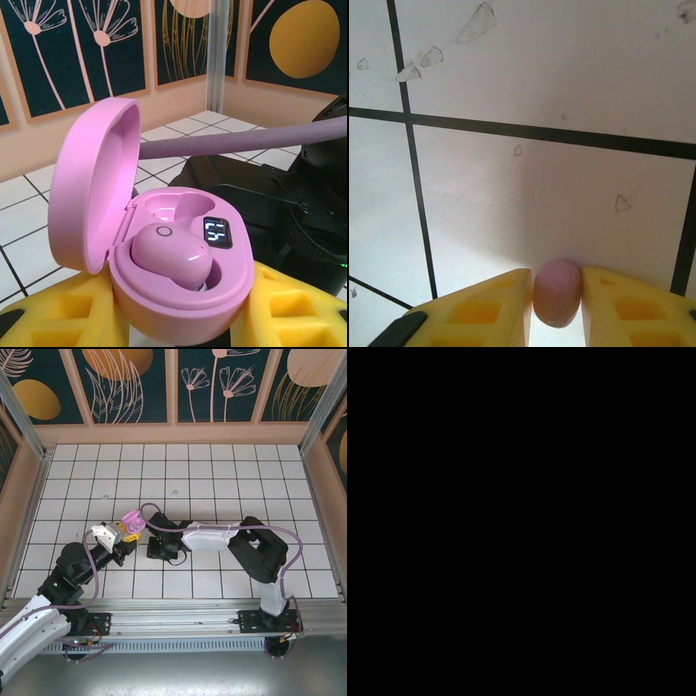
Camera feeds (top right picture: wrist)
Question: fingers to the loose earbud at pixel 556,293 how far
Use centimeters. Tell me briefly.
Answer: 0.8cm in a straight line.

